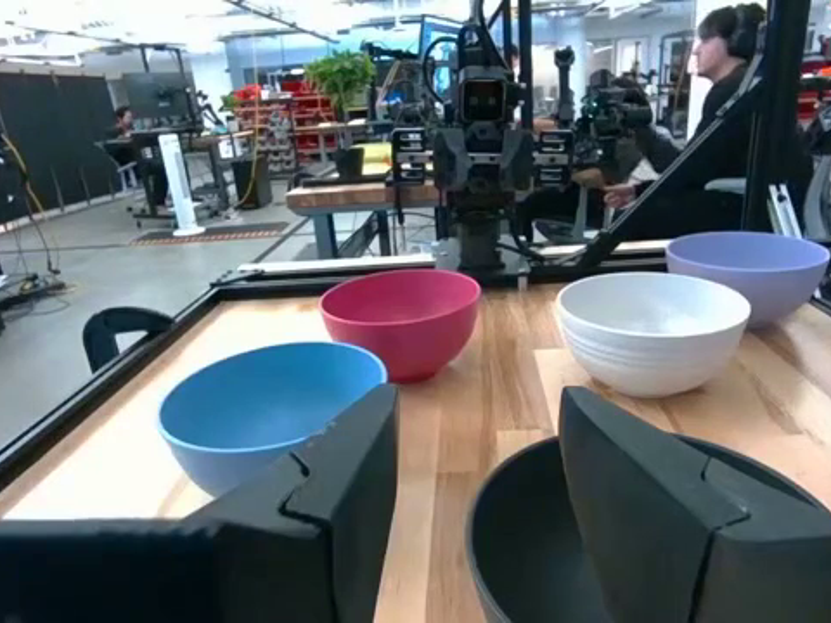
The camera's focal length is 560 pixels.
- how far do I still have to push forward to be even with the red bowl seen at (409, 336)
(Unit: cm)
= 33.6
- how far do I still have to push forward to be even with the black round bowl seen at (528, 561)
(Unit: cm)
= 11.0
- how far do I still have to push forward to be even with the blue bowl seen at (267, 397)
(Unit: cm)
= 28.5
- Looking at the image, how far left or right of the fingertips is the blue bowl seen at (267, 397) (cm)? Count right as positive.
= -14.2
- How far must I translate sideways so my jaws align with the red bowl seen at (409, 336) (cm)? Use signs: + is right.
= -3.5
- Up or down, and how much, to bring the fingers in line with the black round bowl seen at (528, 561) in the wrist camera picture (cm)? Count up as positive.
= -14.1
- Does the end effector need a leftward or rightward shift to align with the black round bowl seen at (528, 561)?
= right
